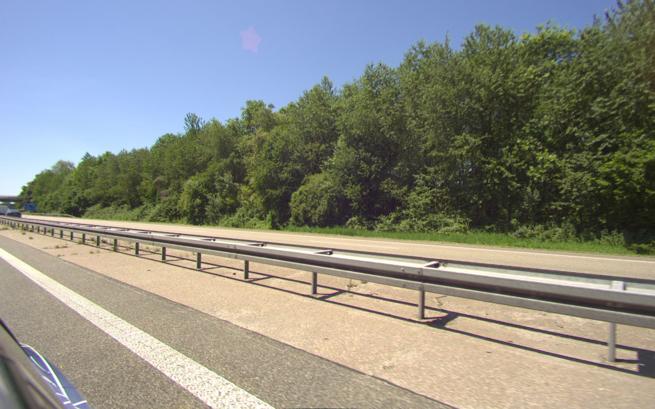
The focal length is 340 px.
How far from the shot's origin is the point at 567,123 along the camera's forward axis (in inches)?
915

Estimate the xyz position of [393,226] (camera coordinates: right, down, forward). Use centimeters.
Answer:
(623, 192, 2962)

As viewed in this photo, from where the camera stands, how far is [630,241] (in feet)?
64.3

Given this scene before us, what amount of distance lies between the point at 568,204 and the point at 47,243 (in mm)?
29169

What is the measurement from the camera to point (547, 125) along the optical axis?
23.8 metres

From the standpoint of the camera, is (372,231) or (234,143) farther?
(234,143)

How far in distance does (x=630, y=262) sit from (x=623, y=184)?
10277 mm

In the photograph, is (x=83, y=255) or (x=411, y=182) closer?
(x=83, y=255)

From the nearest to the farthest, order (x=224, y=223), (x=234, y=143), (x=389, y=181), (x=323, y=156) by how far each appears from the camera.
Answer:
(x=389, y=181) < (x=323, y=156) < (x=224, y=223) < (x=234, y=143)

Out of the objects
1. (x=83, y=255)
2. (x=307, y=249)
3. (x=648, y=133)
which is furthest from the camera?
(x=648, y=133)

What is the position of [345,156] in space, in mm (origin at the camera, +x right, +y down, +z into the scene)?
(2169, -4422, 32865)

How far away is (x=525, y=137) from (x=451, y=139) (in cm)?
510

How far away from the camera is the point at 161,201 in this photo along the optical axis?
60552 millimetres

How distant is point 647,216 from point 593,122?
21.0 ft

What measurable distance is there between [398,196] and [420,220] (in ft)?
9.71

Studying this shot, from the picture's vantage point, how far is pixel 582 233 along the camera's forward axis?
2201cm

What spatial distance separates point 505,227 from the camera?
82.3 feet

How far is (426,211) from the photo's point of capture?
2864 centimetres

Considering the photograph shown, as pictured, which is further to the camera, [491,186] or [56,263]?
[491,186]

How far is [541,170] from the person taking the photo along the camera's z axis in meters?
22.8

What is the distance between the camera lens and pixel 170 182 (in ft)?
210

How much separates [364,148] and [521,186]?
43.5 ft

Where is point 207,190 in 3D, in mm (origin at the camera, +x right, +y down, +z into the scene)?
(-17414, -1915, 51395)
